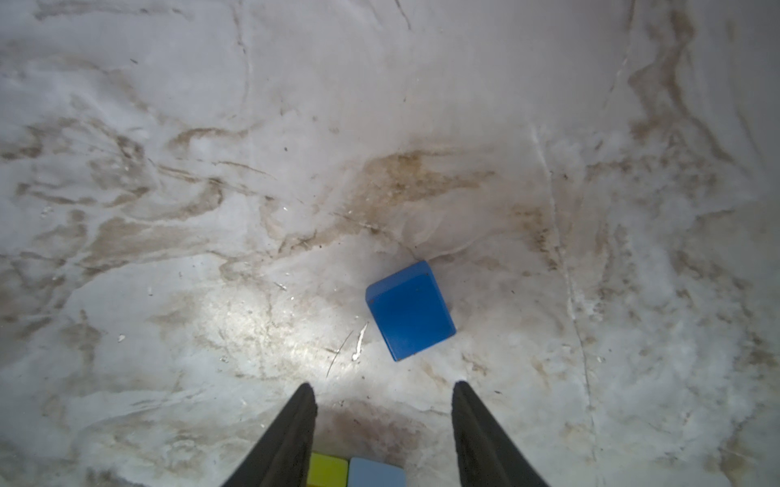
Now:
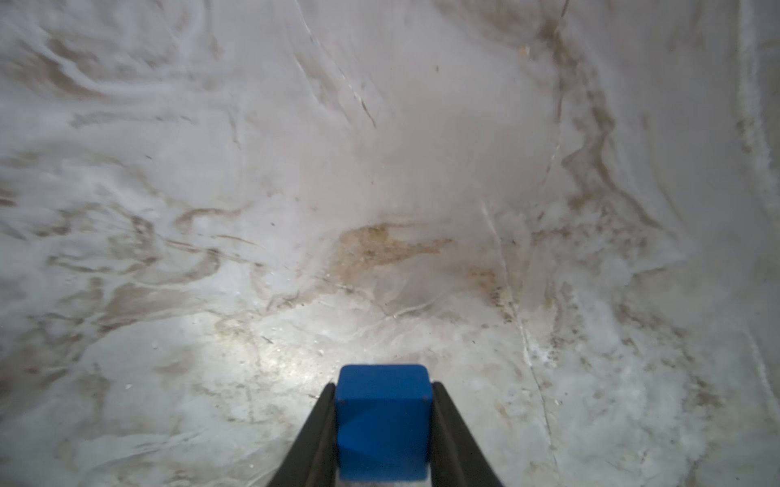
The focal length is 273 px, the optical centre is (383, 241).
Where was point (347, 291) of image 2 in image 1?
[372, 231]
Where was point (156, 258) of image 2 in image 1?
[148, 188]
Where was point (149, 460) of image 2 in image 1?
[149, 419]
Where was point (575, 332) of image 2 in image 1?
[626, 282]
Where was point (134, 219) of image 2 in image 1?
[120, 140]
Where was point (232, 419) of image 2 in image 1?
[240, 375]
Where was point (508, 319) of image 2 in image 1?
[553, 266]
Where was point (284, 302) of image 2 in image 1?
[299, 243]
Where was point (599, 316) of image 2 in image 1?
[654, 264]
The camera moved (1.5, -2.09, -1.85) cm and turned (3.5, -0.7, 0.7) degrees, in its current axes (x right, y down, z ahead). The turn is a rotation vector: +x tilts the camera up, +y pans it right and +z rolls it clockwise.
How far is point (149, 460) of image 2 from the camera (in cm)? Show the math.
In image 1: (149, 419)
Lens distortion: small, but non-square pixels can throw off triangulation
Depth by eye ≈ 15.0 cm
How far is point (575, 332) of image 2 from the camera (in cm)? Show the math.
In image 1: (626, 282)
Lens distortion: small
Corrected for the turn = (626, 282) rotated by (-3.5, 0.7, -0.7) degrees = (635, 297)
Parallax in x = 635 − 575 = 60 px
Pixels from centre = 635 − 383 = 252 px
Depth = (focal length × move right − pixels from centre × move ahead) ÷ parallax = (273 × 1.5 − 252 × (-1.85)) ÷ 60 = (409.5 − (-466.2)) ÷ 60 = 875.7 ÷ 60 = 14.6 cm
